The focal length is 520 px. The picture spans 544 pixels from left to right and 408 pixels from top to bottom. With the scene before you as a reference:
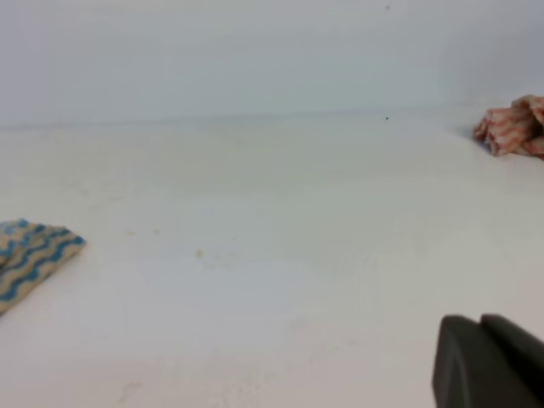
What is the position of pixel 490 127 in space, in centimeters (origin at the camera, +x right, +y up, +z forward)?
(24.7, 10.0, 56.5)

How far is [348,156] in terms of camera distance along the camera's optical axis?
1.744 ft

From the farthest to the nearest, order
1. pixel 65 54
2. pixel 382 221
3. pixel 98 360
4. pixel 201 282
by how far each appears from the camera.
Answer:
pixel 65 54
pixel 382 221
pixel 201 282
pixel 98 360

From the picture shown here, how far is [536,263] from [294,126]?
0.286m

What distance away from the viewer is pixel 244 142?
54.8cm

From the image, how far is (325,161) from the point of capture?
521 millimetres

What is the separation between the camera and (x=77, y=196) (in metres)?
0.454

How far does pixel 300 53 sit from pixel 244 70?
6.4cm

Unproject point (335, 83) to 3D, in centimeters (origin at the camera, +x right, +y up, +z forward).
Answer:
(8.3, 15.5, 59.5)

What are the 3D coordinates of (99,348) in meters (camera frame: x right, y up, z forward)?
(-0.101, -0.080, 0.321)

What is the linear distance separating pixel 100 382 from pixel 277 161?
287mm

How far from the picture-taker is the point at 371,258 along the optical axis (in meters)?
0.402

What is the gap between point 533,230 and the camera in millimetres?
443

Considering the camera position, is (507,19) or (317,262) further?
(507,19)

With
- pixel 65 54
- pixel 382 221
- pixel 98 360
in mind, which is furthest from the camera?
pixel 65 54

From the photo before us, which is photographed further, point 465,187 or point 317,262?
point 465,187

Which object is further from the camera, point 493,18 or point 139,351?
point 493,18

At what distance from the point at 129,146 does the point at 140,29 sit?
117 millimetres

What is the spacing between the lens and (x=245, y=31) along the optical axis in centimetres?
54.1

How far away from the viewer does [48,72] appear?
0.529 metres

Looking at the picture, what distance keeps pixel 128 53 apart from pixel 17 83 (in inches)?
4.61

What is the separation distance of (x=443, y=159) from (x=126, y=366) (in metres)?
0.381

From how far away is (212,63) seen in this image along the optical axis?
0.554 metres
